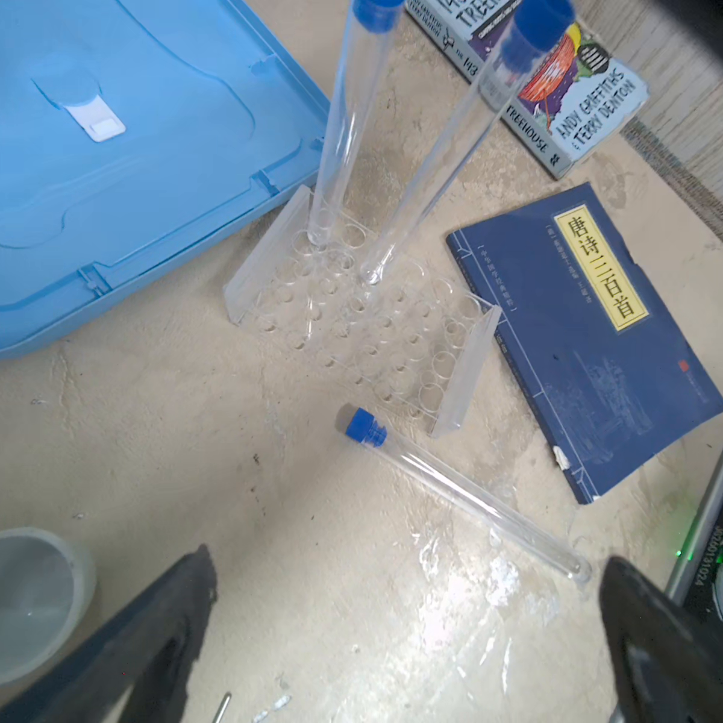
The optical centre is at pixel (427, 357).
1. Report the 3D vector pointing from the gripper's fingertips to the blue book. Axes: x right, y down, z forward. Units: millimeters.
(124, -35, 177)
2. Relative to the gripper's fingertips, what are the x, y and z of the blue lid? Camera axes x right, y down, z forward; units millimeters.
(-189, -120, 116)
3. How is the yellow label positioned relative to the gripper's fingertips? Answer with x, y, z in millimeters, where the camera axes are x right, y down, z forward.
(145, -103, 203)
